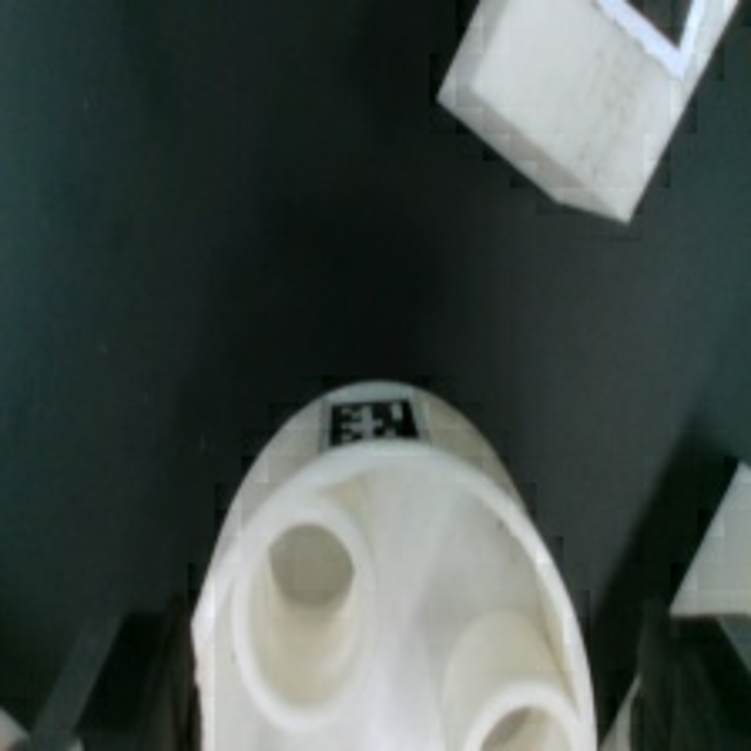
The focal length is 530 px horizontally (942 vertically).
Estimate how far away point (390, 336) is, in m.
0.141
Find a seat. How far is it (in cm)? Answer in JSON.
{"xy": [387, 578], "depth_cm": 14.0}
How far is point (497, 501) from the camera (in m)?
0.116
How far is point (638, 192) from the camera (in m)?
0.104
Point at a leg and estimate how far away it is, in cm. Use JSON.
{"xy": [571, 102], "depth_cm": 10.1}
